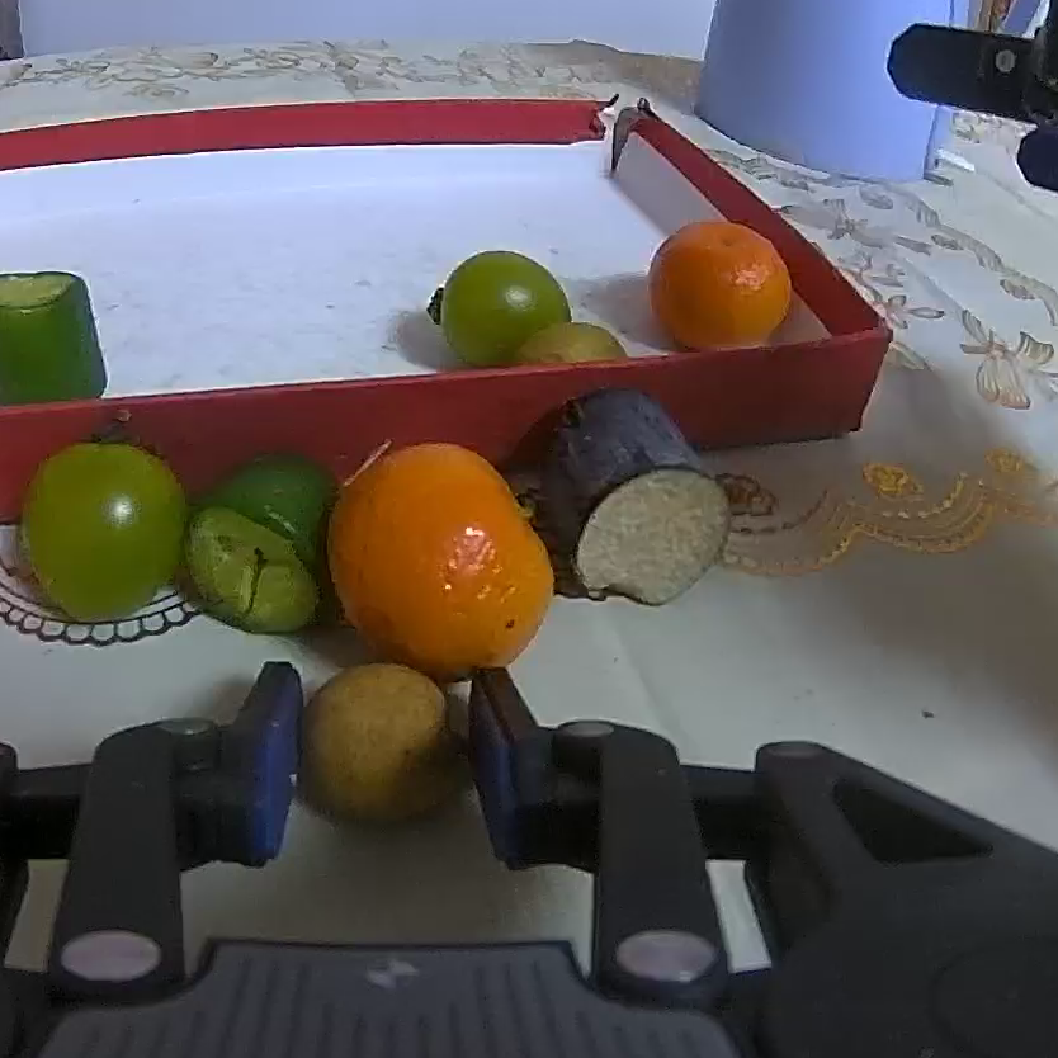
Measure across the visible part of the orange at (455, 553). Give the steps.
Physical size: about 3.6 cm
Edges: (347, 617), (522, 514)
Size in pixels = sqrt((522 - 347)^2 + (617 - 514)^2) = 203 px
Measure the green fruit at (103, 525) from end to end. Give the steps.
Physical size: about 3.5 cm
Edges: (103, 443), (103, 619)
Size in pixels = 619 - 443 = 176 px
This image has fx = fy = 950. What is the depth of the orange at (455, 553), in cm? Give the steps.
Depth = focal length * physical size / size in pixels = 950 * 3.6 / 203 = 16.8 cm
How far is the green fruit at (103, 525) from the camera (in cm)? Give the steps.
Depth = focal length * physical size / size in pixels = 950 * 3.5 / 176 = 18.9 cm
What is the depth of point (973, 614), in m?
0.200
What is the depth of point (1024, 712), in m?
0.174
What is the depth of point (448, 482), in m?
0.167
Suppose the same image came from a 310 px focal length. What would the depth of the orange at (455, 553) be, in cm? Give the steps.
Depth = focal length * physical size / size in pixels = 310 * 3.6 / 203 = 5.5 cm
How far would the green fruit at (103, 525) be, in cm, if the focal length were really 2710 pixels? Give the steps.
Depth = focal length * physical size / size in pixels = 2710 * 3.5 / 176 = 53.9 cm
